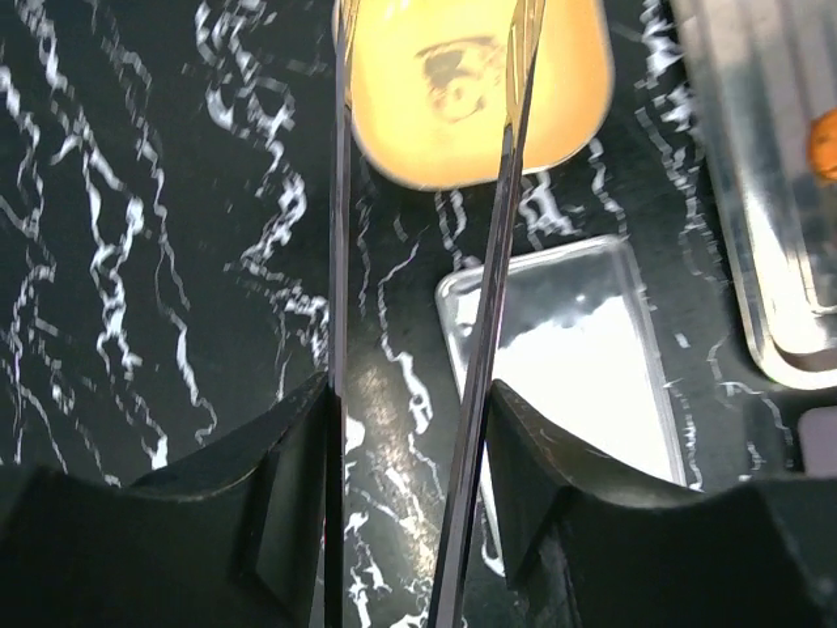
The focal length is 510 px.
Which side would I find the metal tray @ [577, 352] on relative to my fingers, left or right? right
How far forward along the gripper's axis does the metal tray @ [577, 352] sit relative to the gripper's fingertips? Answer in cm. 11cm
